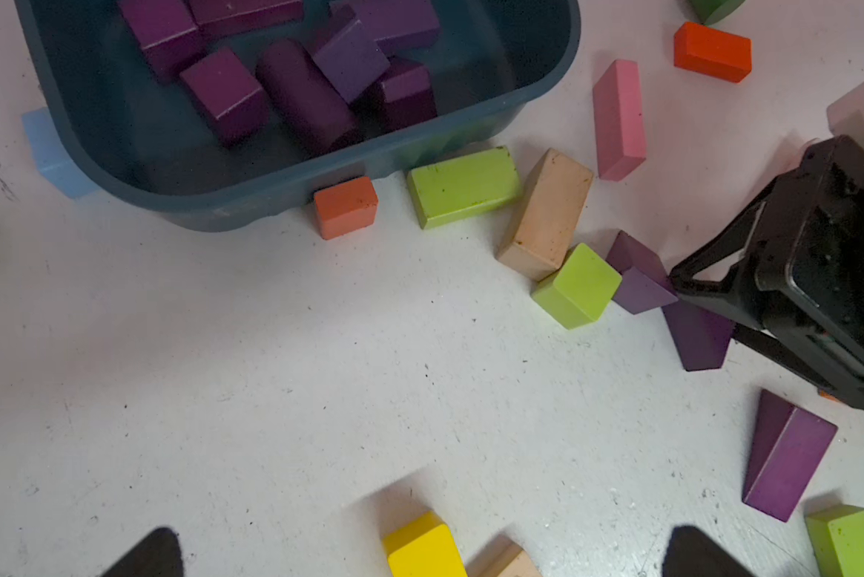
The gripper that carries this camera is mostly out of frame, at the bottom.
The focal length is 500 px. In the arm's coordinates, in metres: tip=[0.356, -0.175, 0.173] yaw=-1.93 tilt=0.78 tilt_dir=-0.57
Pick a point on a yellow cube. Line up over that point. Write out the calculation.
Yellow cube: pixel (422, 554)
Where the gripper would land: (358, 485)
Offset right in the image ≈ 0.026 m
Offset up in the image ≈ -0.023 m
Image right, in the arm's axes = (cos(yaw), sin(yaw)) = (cos(-1.93), sin(-1.93)) = (-0.352, -0.936)
Image up, in the arm's axes = (-sin(yaw), cos(yaw)) = (0.936, -0.352)
Move = offset right × image right + offset up × image up = 0.026 × (-0.352, -0.936) + (-0.023) × (0.936, -0.352) = (-0.031, -0.016) m
New position = tip + move = (0.356, -0.175) + (-0.031, -0.016) = (0.325, -0.191) m
Length of the move = √((-0.031)² + (-0.016)²) = 0.035 m
Already lined up (within 0.02 m)? 0.035 ≥ 0.02, so no
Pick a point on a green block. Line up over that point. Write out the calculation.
Green block: pixel (852, 564)
Where the gripper would land: (358, 485)
Offset right in the image ≈ 0.261 m
Offset up in the image ≈ -0.041 m
Image right, in the arm's axes = (cos(yaw), sin(yaw)) = (cos(-1.93), sin(-1.93)) = (-0.352, -0.936)
Image up, in the arm's axes = (-sin(yaw), cos(yaw)) = (0.936, -0.352)
Move = offset right × image right + offset up × image up = 0.261 × (-0.352, -0.936) + (-0.041) × (0.936, -0.352) = (-0.130, -0.230) m
New position = tip + move = (0.356, -0.175) + (-0.130, -0.230) = (0.226, -0.405) m
Length of the move = √((-0.130)² + (-0.230)²) = 0.264 m
Already lined up (within 0.02 m)? 0.264 ≥ 0.02, so no
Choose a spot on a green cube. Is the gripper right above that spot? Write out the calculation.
Green cube: pixel (575, 291)
Where the gripper would land: (358, 485)
Offset right in the image ≈ 0.105 m
Offset up in the image ≈ 0.087 m
Image right, in the arm's axes = (cos(yaw), sin(yaw)) = (cos(-1.93), sin(-1.93)) = (-0.352, -0.936)
Image up, in the arm's axes = (-sin(yaw), cos(yaw)) = (0.936, -0.352)
Move = offset right × image right + offset up × image up = 0.105 × (-0.352, -0.936) + 0.087 × (0.936, -0.352) = (0.044, -0.129) m
New position = tip + move = (0.356, -0.175) + (0.044, -0.129) = (0.400, -0.304) m
Length of the move = √(0.044² + (-0.129)²) = 0.136 m
Lined up (within 0.02 m)? 0.136 ≥ 0.02, so no
